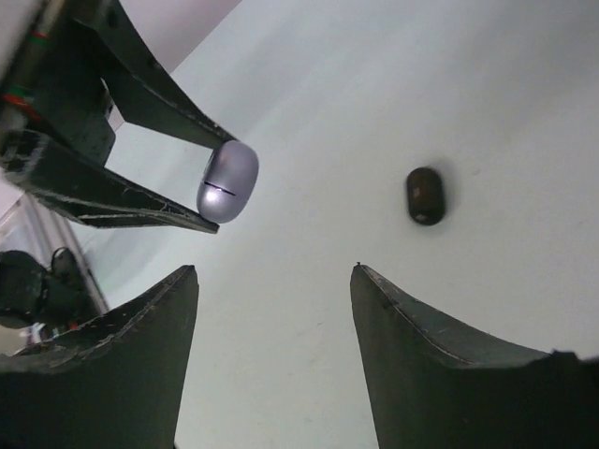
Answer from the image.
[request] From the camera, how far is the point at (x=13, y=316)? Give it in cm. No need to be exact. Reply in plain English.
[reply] The point at (x=13, y=316) sits 47 cm from the camera.
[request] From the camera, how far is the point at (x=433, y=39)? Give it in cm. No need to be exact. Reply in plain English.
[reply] The point at (x=433, y=39) sits 52 cm from the camera.
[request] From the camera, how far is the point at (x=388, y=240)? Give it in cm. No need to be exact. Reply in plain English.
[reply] The point at (x=388, y=240) sits 45 cm from the camera.
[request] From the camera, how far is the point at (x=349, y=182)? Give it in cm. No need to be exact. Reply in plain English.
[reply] The point at (x=349, y=182) sits 49 cm from the camera.
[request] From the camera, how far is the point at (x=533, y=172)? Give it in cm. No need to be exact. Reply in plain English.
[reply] The point at (x=533, y=172) sits 42 cm from the camera.
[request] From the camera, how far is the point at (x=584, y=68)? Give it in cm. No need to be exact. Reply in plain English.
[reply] The point at (x=584, y=68) sits 44 cm from the camera.
